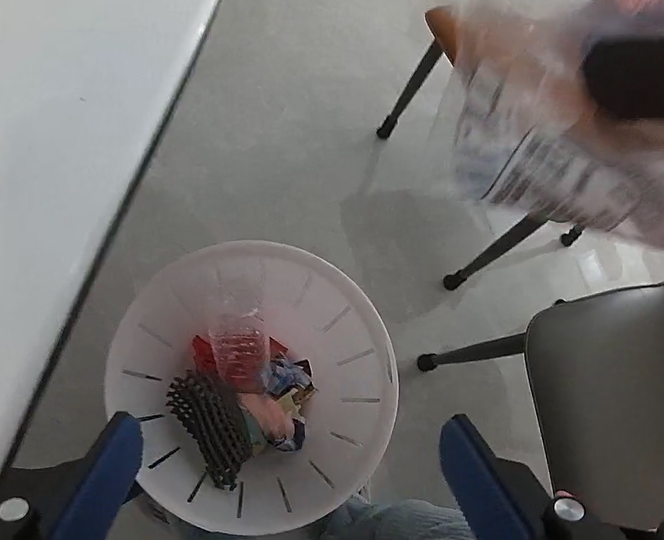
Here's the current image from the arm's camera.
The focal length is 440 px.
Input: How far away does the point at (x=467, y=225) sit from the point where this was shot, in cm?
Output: 107.0 cm
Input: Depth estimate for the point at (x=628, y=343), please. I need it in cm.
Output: 55.9 cm
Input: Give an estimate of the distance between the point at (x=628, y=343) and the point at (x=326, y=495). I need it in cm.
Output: 52.2 cm
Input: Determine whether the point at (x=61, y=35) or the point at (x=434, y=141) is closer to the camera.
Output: The point at (x=61, y=35)
